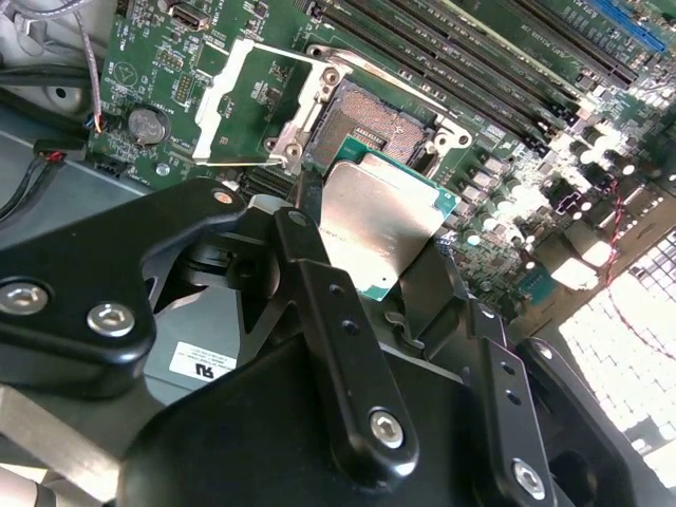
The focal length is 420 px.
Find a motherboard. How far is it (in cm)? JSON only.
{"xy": [526, 108], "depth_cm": 22.3}
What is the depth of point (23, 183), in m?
0.202
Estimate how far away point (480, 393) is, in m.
0.085
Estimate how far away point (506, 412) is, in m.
0.079
